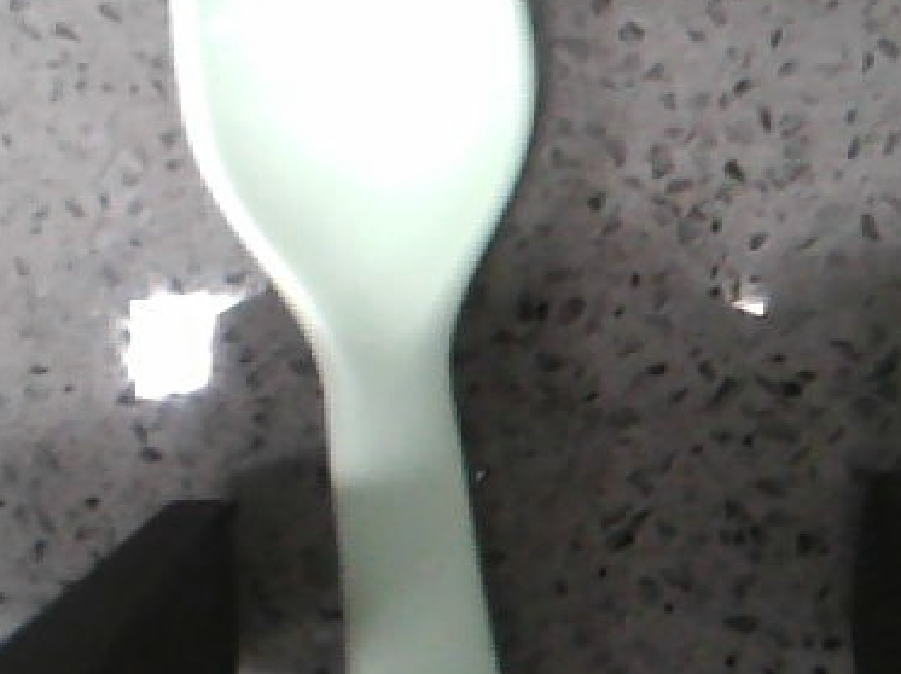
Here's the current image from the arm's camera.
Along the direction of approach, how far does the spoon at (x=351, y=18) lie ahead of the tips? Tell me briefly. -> Approx. 0.8 centimetres.
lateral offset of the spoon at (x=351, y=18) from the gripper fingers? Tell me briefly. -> Should be 1.7 centimetres left.
